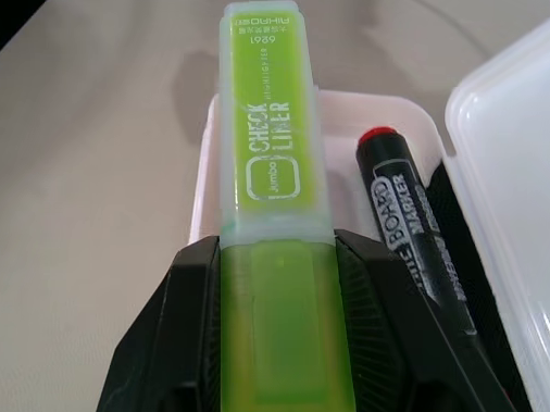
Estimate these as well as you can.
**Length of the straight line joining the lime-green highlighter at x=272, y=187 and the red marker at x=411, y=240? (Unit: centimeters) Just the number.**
7.0

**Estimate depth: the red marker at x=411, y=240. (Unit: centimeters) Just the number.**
14.6

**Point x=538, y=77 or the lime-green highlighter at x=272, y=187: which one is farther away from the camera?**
point x=538, y=77

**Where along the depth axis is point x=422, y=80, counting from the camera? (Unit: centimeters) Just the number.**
21.0

